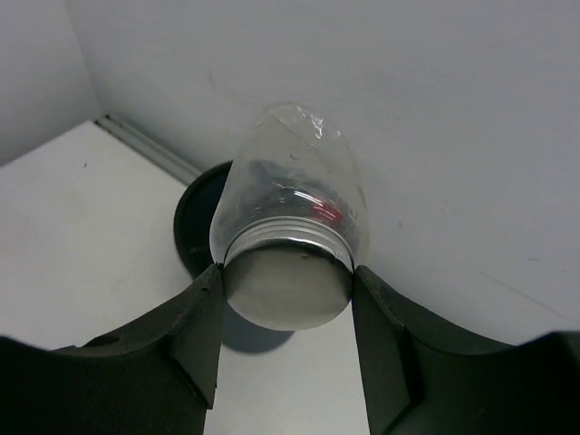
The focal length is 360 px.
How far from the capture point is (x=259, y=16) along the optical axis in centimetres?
46.8

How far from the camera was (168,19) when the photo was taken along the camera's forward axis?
0.567 m

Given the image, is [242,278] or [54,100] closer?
[242,278]

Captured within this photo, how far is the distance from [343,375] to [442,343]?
52.2 centimetres

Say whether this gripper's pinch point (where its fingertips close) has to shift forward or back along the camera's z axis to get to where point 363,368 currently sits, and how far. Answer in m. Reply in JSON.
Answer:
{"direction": "back", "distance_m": 0.026}

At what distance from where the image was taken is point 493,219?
0.455 m

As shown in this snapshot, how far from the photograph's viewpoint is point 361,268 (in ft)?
0.457

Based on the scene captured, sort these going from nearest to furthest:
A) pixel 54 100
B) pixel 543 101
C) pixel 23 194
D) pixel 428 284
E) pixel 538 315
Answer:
pixel 543 101 → pixel 538 315 → pixel 428 284 → pixel 23 194 → pixel 54 100

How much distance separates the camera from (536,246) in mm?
443

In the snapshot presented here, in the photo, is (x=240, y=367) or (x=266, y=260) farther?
(x=240, y=367)

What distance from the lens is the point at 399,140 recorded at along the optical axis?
463 mm

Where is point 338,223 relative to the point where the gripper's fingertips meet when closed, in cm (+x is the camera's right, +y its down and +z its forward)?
(2.0, -2.1, 0.2)

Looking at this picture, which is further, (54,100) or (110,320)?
(54,100)

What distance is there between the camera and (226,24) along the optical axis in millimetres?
508

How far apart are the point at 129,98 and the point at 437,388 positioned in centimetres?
86.8

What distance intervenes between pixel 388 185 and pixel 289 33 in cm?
24.5

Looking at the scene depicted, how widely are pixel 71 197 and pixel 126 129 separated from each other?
0.715ft

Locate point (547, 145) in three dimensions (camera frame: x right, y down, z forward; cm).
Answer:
(26.2, -8.0, 36.7)

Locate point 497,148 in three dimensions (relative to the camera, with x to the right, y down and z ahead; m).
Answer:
(0.226, -0.083, 0.399)

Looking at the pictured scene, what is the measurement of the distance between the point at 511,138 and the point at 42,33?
2.786 ft

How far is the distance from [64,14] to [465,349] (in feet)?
3.049

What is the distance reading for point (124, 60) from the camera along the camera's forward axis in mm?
702

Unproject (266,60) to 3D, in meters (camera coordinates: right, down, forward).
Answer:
(-0.042, -0.230, 0.506)

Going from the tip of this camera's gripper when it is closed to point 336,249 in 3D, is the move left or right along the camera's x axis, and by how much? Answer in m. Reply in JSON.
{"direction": "right", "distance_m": 0.018}

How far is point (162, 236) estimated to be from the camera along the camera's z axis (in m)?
0.636

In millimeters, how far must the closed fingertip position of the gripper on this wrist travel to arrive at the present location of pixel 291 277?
9

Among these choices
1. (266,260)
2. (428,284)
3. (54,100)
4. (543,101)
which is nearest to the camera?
(266,260)
